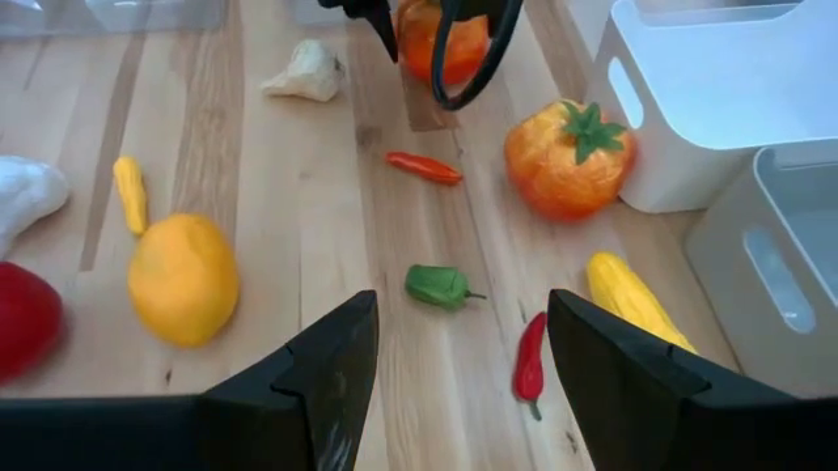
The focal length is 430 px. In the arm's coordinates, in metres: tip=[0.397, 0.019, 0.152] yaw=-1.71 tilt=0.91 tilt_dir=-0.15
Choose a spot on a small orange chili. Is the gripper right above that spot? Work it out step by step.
Small orange chili: pixel (423, 165)
Where the gripper would land: (440, 413)
Gap right in the image ≈ -0.010 m
Gap up in the image ≈ 0.164 m
Image right, in the arm's axes = (cos(yaw), sin(yaw)) = (cos(-1.71), sin(-1.71)) = (-0.139, -0.990)
Image up, in the arm's axes = (-sin(yaw), cos(yaw)) = (0.990, -0.139)
Move = gap right × image right + gap up × image up = -0.010 × (-0.139, -0.990) + 0.164 × (0.990, -0.139) = (0.164, -0.013) m
Target = tip + move = (0.397, 0.019) + (0.164, -0.013) = (0.561, 0.006) m
Distance to move = √(0.164² + (-0.013)²) = 0.165 m
Lined up (within 0.02 m)? 0.165 ≥ 0.02, so no
